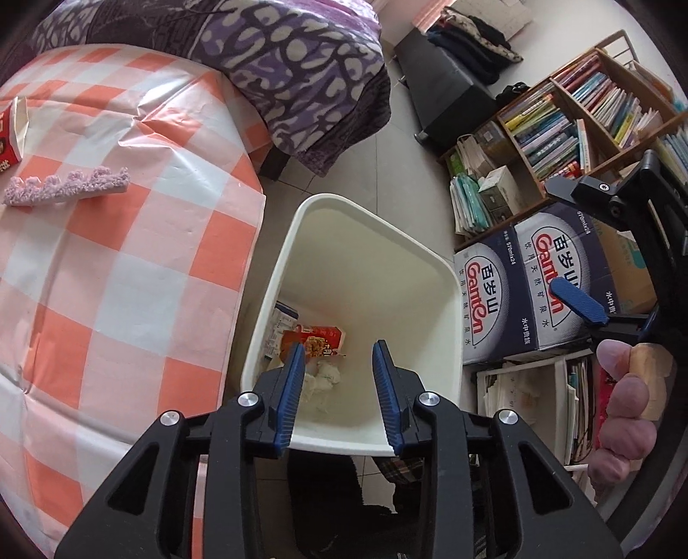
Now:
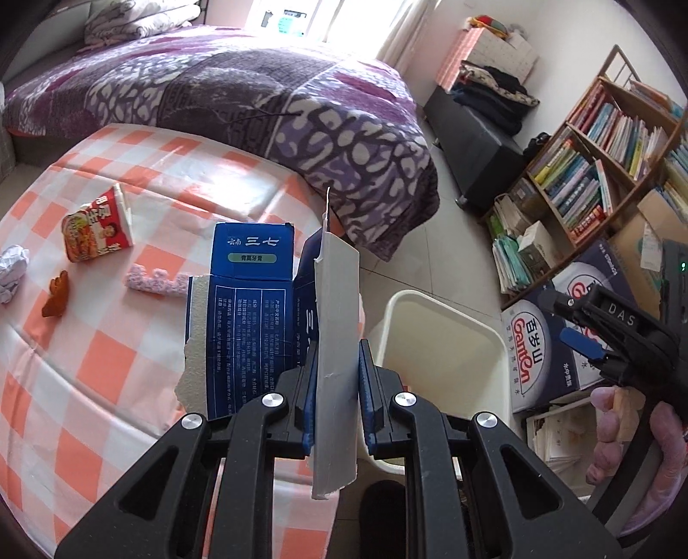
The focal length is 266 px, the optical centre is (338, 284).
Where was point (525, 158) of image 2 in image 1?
[497, 103]
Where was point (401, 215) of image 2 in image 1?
[341, 122]
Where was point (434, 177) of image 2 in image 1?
[386, 87]
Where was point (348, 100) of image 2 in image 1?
[295, 3]
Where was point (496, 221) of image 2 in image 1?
[457, 160]
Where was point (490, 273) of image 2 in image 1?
[445, 212]
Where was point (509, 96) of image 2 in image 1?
[491, 47]
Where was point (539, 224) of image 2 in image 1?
[504, 168]
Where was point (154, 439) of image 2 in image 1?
[12, 385]
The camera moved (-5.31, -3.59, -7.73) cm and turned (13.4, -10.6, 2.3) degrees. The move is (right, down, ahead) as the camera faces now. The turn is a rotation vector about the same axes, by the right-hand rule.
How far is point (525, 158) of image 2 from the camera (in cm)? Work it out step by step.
In image 1: (497, 103)
Lens distortion: too large to triangulate
Depth by eye ≈ 81.5 cm
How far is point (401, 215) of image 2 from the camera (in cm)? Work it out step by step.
In image 1: (341, 122)
Lens distortion: too large to triangulate
Depth by eye ≈ 48.2 cm
